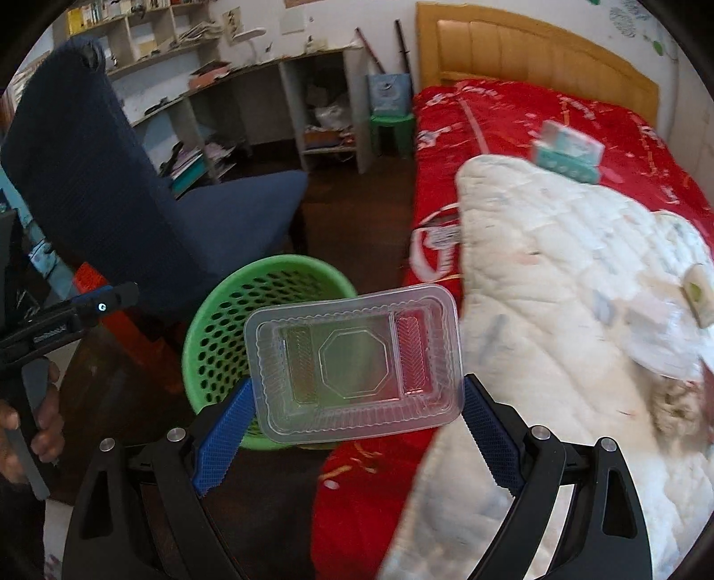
### What is the distance between the basket at <268, 263> and the white quilt at <580, 290>, measured point to point?
A) 401 millimeters B) 187 millimeters C) 586 millimeters D) 274 millimeters
A) 401 millimeters

### How far does the white quilt at <580, 290> lie from the point of view of this shot?
A) 316 millimeters B) 495 millimeters C) 776 millimeters D) 201 millimeters
D) 201 millimeters

### Say the depth of the basket at <268, 263>.
A) 195 millimeters B) 392 millimeters C) 48 millimeters D) 97 millimeters
B) 392 millimeters

### The spot at <548, 145> closer than the green stool at <401, 120>?
A) No B) Yes
B) Yes

### Which is nearer to us in this shot, the spot at <143, 308> or the spot at <455, 504>?
A) the spot at <455, 504> B) the spot at <143, 308>
A) the spot at <455, 504>

